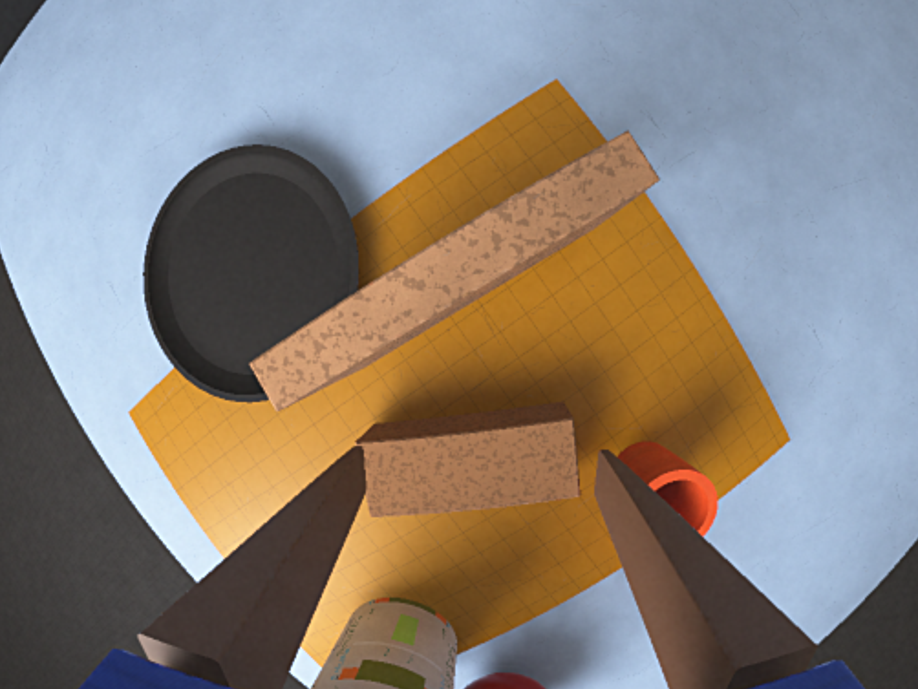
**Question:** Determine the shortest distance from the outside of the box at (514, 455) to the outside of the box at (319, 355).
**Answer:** 3 cm

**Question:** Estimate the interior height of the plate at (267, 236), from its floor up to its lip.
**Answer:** 1 cm

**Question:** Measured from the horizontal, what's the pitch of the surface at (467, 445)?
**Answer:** 0°

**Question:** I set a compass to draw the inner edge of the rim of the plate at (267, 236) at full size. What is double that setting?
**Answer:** 13 cm

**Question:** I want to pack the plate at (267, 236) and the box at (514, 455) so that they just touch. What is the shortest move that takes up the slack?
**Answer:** 4 cm

